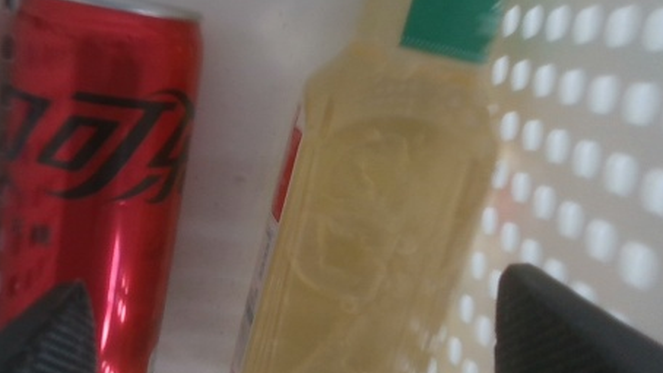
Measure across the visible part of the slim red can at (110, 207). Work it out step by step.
Actual size ≈ 5.6 cm
Endpoints: (2, 197), (177, 214)
Size in the image = √((177 - 2)² + (214 - 197)²) = 176 px
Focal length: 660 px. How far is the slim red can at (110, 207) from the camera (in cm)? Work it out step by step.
Depth = focal length · actual size / size in the image = 660 · 5.6 / 176 = 21.0 cm
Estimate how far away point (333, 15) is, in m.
0.237
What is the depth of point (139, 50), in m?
0.194
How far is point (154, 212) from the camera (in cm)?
21.1
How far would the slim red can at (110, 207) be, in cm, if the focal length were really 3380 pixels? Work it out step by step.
Depth = focal length · actual size / size in the image = 3380 · 5.6 / 176 = 107.5 cm
